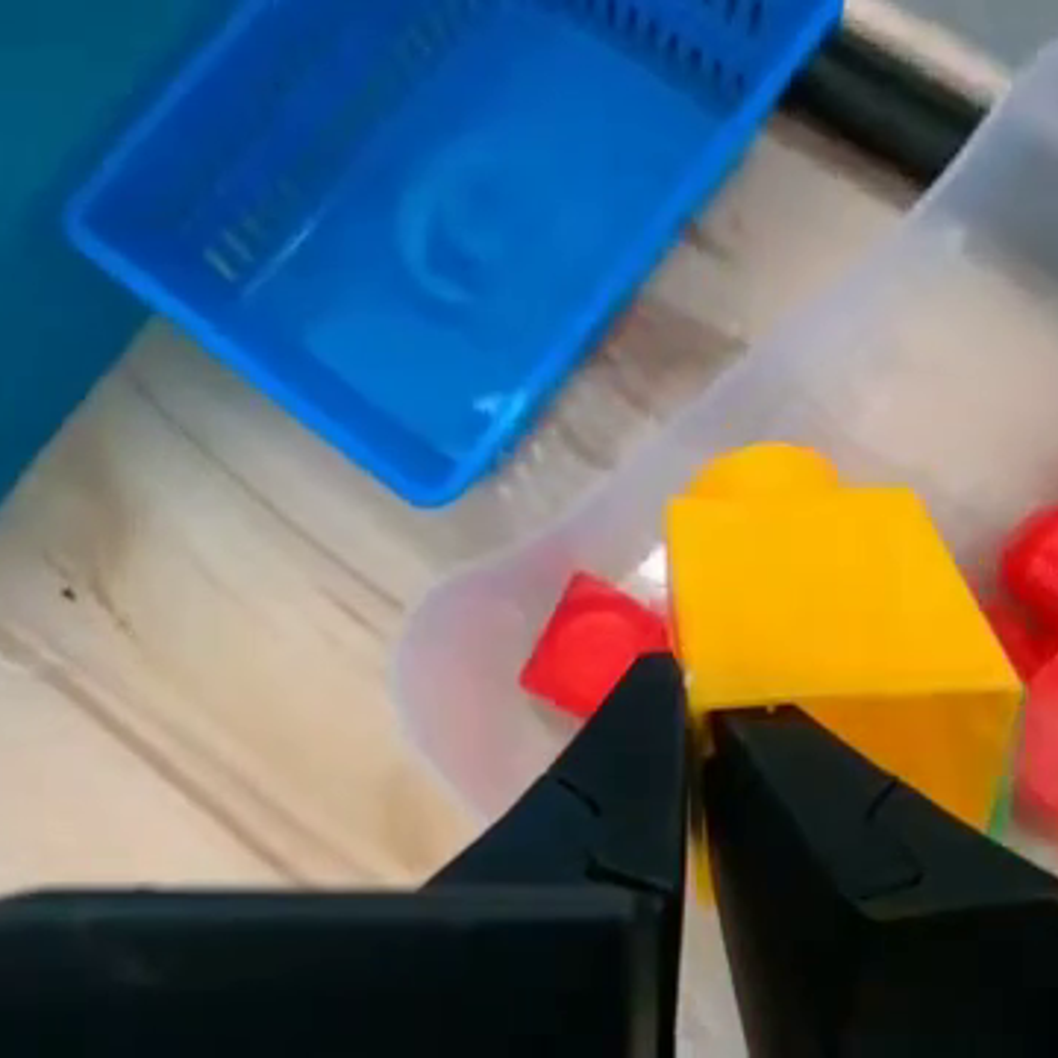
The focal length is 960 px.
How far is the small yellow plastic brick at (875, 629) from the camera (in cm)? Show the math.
Real size ≈ 4.0 cm
Edge pixels: (667, 548), (1020, 687)
Apparent size = sqrt((1020 - 667)^2 + (687 - 548)^2) = 379 px
Distance = focal length * real size / apparent size = 960 * 4.0 / 379 = 10.1 cm
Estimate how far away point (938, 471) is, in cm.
24.0
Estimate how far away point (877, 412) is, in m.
0.24
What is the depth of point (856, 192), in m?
0.26
